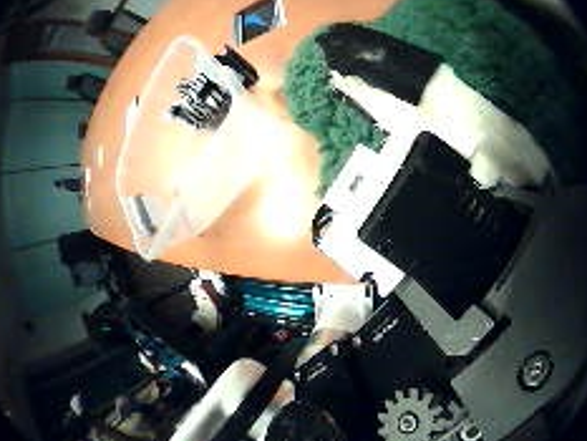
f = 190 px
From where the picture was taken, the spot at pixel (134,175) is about 43 cm away.
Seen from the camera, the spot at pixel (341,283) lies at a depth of 37 cm.
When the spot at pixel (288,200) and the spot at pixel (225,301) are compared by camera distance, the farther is the spot at pixel (225,301).
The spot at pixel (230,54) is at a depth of 24 cm.
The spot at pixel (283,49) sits 32 cm from the camera.
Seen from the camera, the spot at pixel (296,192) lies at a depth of 38 cm.
